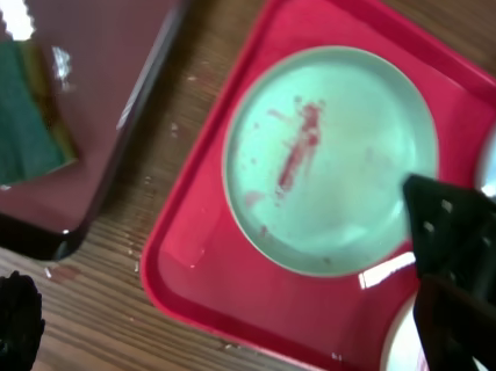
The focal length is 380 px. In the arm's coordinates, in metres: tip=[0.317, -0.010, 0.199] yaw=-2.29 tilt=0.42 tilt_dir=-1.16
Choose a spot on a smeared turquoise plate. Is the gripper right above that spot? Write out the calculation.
Smeared turquoise plate: at (332, 133)
Where the gripper would land: (178, 187)
Offset right in the image ≈ 0.130 m
Offset up in the image ≈ 0.042 m
Image right, in the arm's axes = (cos(yaw), sin(yaw)) = (cos(-2.29), sin(-2.29)) = (-0.659, -0.752)
Image up, in the arm's axes = (-sin(yaw), cos(yaw)) = (0.752, -0.659)
Move = offset right × image right + offset up × image up = 0.130 × (-0.659, -0.752) + 0.042 × (0.752, -0.659) = (-0.054, -0.125) m
Target = tip + move = (0.317, -0.010) + (-0.054, -0.125) = (0.263, -0.135) m
Distance to move = √((-0.054)² + (-0.125)²) = 0.136 m
Lined up (within 0.02 m)? 0.136 ≥ 0.02, so no
